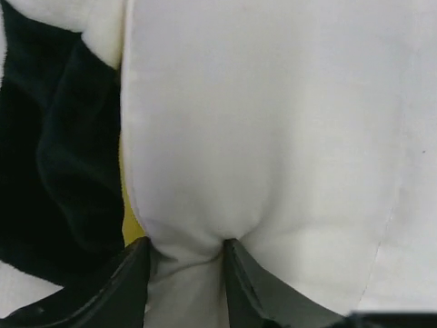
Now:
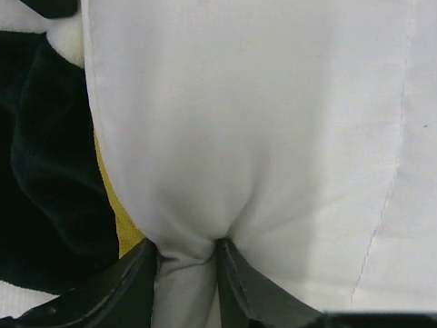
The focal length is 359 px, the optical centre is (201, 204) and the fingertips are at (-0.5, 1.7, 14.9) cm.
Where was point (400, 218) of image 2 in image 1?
[403, 231]
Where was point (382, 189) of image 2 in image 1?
[387, 203]
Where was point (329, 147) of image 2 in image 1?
[338, 166]
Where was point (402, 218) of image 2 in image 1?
[405, 231]
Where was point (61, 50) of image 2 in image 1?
[96, 51]
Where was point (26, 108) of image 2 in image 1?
[59, 105]
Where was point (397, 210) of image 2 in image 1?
[400, 223]
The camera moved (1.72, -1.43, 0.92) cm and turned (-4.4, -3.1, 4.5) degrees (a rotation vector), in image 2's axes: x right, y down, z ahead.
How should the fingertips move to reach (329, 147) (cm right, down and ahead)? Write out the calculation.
In image 1: (338, 166)
Lens distortion: small
With the camera's turn undone = (338, 166) rotated by (4.4, 3.1, -4.5) degrees = (358, 125)
Disparity in x = 358 - 329 = 29 px
Pixels from centre = 358 - 201 = 157 px
Depth = (focal length * move right - pixels from centre * move ahead) / disparity = (359 * 1.72 - 157 * 0.92) / 29 = (617.48 - 144.44) / 29 = 473.04 / 29 = 16.3 cm
Right of the camera = (x - centre x) * depth / focal length = (329 - 201) * 16.3 / 359 = 5.8 cm
Down from the camera = (y - centre y) * depth / focal length = (147 - 204) * 16.3 / 359 = -2.6 cm
Offset = (right, down, depth) - fingertips = (5.8, -2.6, 16.3) - (-0.5, 1.7, 14.9) = (6.3, -4.3, 1.4) cm
If I closed now, would that point be between the fingertips? no
